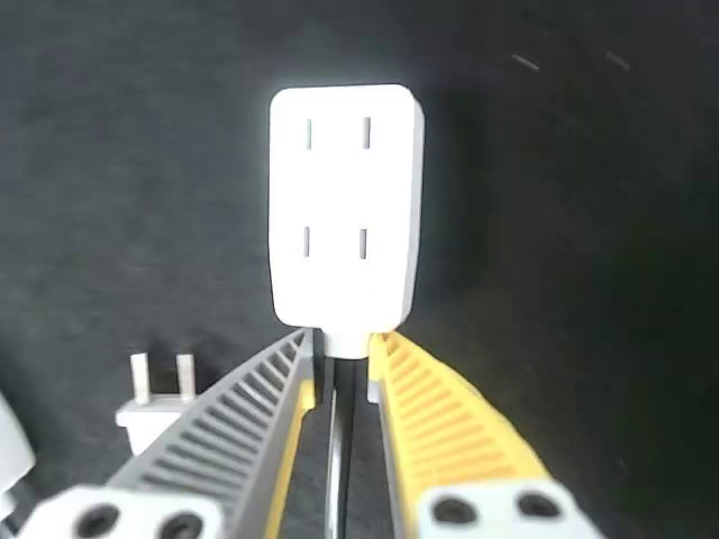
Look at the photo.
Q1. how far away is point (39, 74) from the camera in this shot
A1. Approximately 0.132 meters.

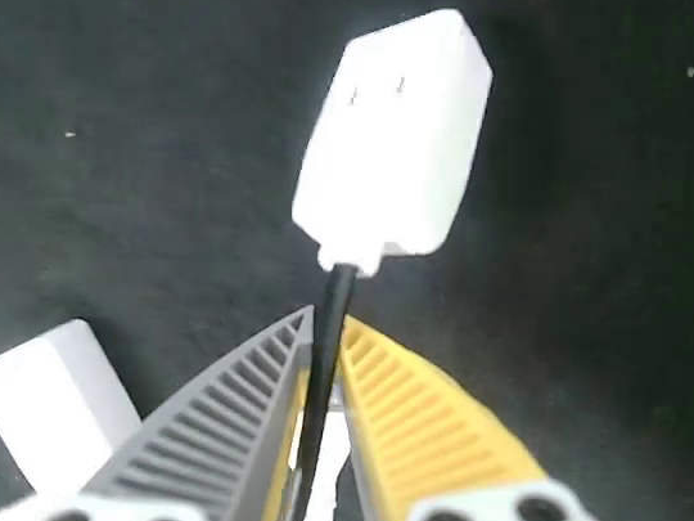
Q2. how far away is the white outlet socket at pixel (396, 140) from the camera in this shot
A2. Approximately 0.110 meters.

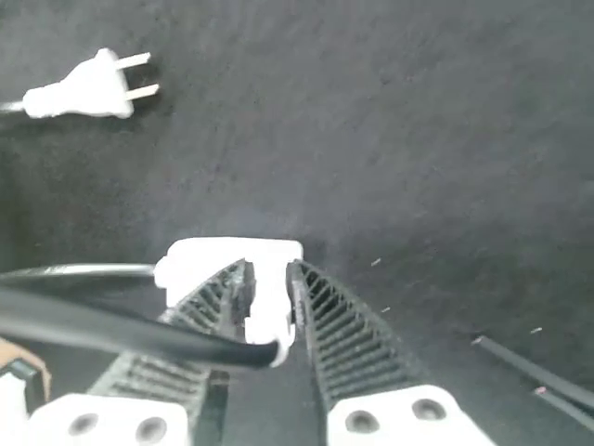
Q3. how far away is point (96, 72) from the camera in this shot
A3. Approximately 0.164 meters.

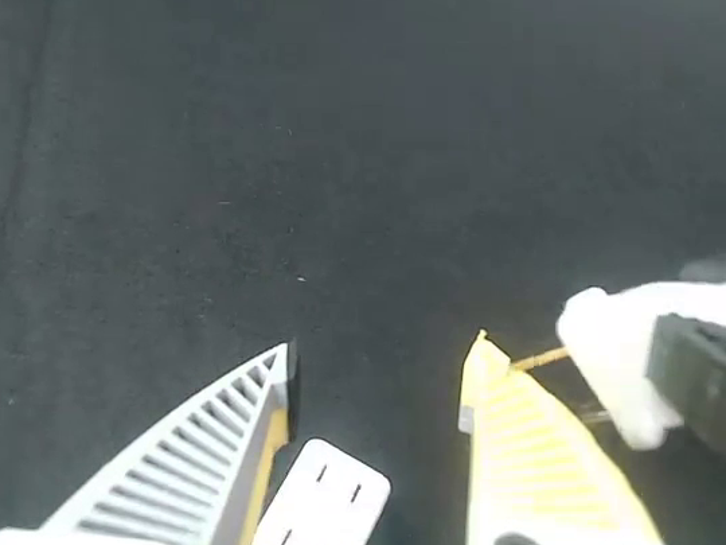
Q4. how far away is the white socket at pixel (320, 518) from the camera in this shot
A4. Approximately 0.196 meters.

